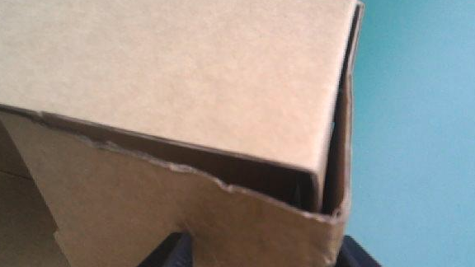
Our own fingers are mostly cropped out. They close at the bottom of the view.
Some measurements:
Q1. distance gripper fingertips→the box located at (166, 106)?
A1. 5.3 cm

